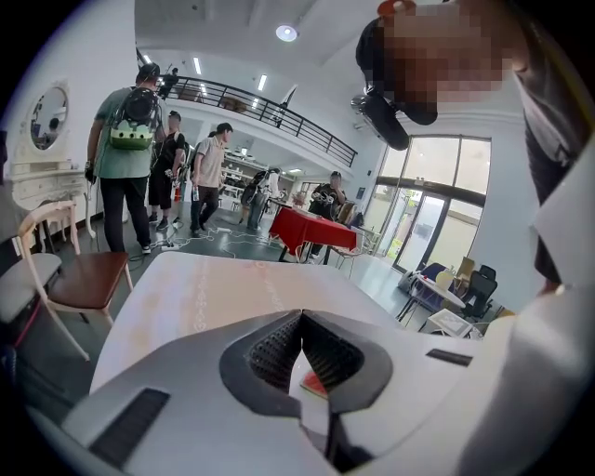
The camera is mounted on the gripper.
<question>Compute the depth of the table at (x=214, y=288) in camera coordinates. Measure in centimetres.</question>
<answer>27.4 centimetres</answer>
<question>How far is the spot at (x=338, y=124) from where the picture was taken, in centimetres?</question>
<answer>445.3 centimetres</answer>
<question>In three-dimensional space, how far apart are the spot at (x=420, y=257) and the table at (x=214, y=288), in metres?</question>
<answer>4.522 metres</answer>
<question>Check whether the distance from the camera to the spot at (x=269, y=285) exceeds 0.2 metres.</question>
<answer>Yes</answer>
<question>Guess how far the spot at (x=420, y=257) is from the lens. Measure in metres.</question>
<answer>3.097 metres</answer>
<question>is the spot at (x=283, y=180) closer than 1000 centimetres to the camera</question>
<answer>Yes</answer>
